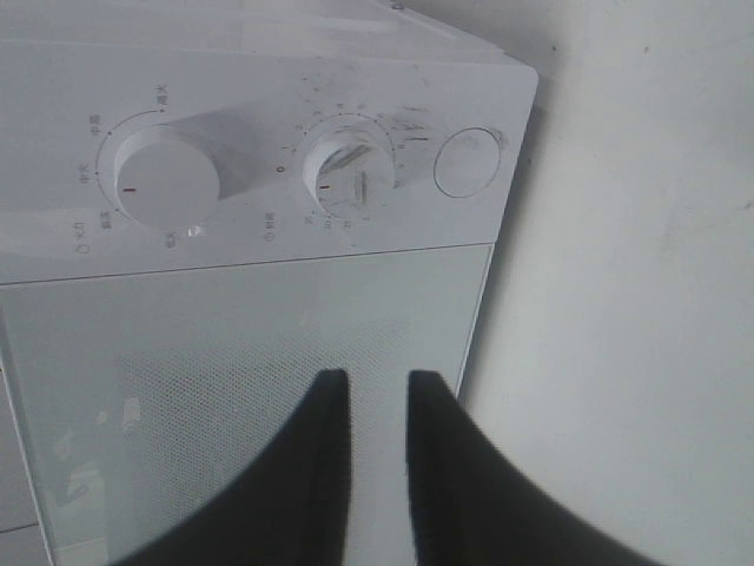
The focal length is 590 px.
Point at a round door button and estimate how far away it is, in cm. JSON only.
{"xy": [467, 162], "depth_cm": 28.6}
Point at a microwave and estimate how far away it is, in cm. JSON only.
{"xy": [255, 191], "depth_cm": 25.3}
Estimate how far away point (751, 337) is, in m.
0.210
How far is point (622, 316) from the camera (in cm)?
26.5
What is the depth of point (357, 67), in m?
0.244
